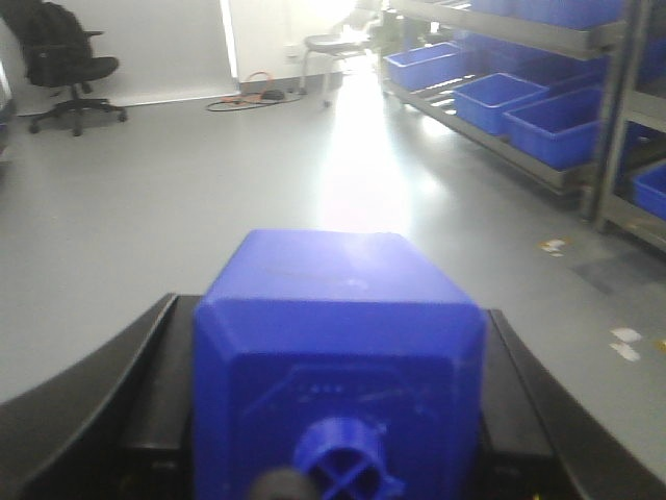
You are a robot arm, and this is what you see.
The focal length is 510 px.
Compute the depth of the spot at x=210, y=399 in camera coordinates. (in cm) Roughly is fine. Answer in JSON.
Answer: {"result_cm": 8}
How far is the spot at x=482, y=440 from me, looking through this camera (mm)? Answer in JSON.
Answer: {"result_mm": 78}
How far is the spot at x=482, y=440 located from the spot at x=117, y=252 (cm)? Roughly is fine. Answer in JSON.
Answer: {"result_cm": 222}
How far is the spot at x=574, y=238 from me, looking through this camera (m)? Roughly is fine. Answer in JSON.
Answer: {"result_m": 2.05}
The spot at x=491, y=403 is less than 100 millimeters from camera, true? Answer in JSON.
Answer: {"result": true}
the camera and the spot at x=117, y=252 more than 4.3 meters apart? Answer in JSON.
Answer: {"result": false}
